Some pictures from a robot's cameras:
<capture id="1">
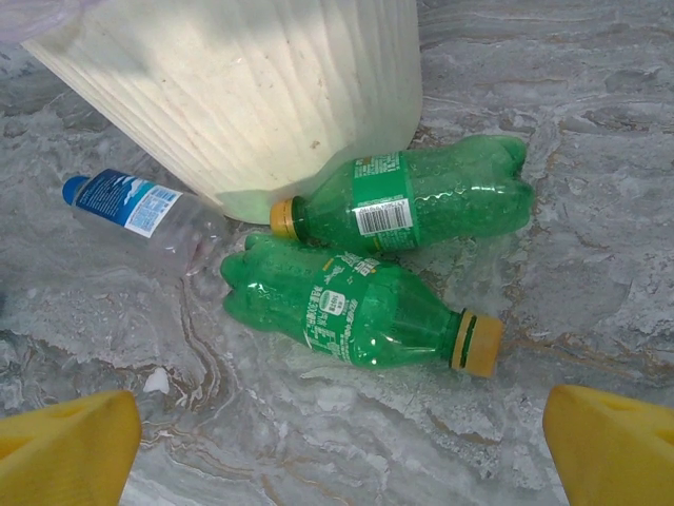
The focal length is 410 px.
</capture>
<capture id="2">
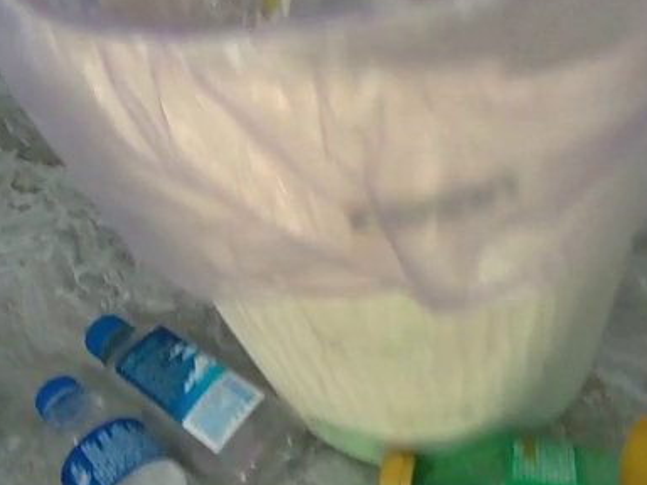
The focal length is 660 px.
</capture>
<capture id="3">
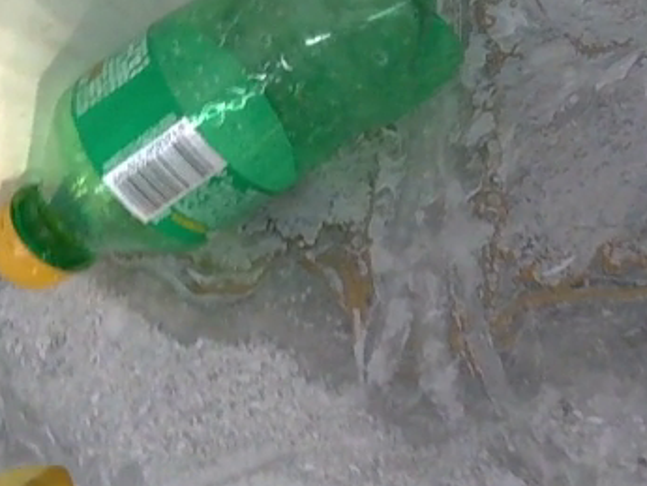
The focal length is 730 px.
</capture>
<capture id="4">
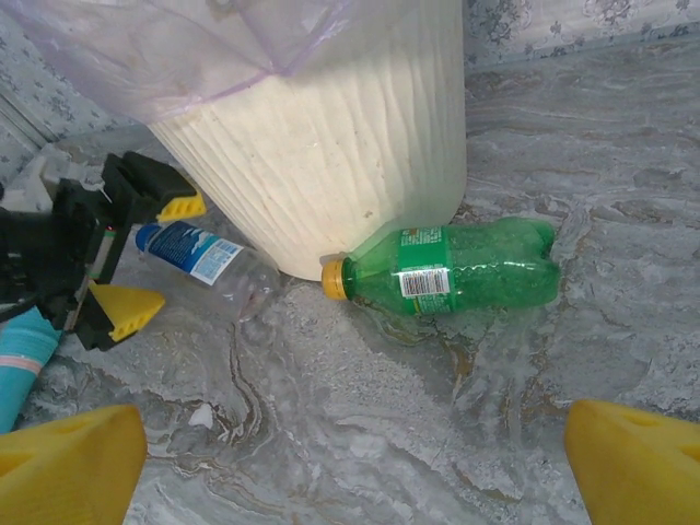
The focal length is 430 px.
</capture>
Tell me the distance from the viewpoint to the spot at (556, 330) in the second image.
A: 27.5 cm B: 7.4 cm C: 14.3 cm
A
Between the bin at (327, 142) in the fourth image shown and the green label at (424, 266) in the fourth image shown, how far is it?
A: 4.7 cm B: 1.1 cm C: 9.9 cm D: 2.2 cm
C
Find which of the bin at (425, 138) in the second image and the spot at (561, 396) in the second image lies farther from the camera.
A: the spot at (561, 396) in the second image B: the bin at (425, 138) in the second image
A
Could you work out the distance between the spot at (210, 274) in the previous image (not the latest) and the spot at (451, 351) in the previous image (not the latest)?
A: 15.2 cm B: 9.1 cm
B
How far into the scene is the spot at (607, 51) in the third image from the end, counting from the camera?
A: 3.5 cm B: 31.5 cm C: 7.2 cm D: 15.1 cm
D
